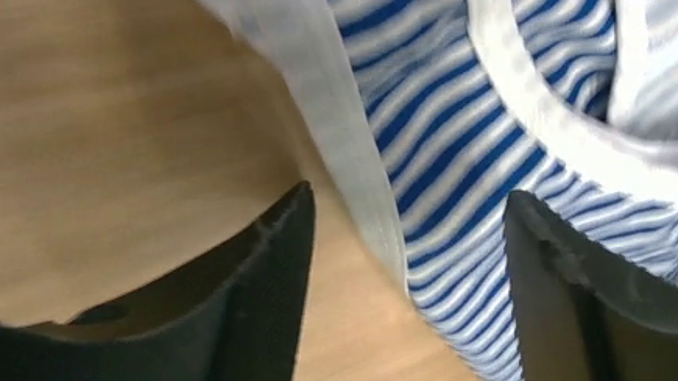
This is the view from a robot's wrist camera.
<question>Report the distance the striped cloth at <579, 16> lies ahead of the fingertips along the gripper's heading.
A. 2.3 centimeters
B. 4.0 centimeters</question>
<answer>B.</answer>
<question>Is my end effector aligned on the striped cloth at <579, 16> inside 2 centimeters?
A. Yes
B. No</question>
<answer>B.</answer>
